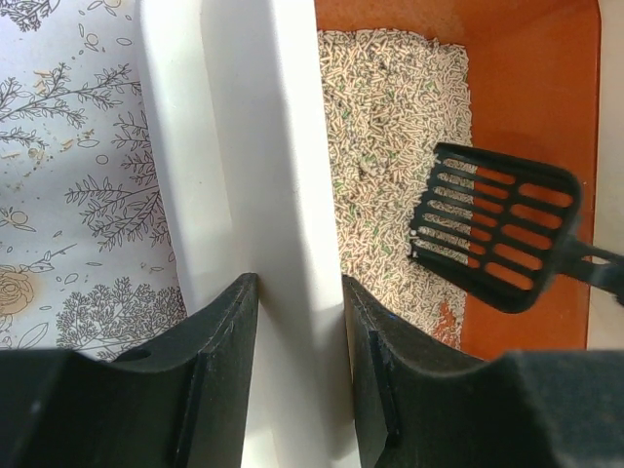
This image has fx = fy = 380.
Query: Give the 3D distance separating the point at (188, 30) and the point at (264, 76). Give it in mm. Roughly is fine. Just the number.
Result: 42
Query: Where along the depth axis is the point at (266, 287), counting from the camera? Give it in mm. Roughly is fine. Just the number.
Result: 139
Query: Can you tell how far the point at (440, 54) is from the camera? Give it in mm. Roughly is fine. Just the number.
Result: 293
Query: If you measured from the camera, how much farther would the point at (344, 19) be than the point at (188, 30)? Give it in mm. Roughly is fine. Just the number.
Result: 99
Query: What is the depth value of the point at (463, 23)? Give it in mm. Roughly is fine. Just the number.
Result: 266
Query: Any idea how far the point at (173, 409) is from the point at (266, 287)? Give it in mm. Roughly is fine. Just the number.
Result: 85
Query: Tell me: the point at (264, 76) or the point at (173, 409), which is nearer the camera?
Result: point at (173, 409)
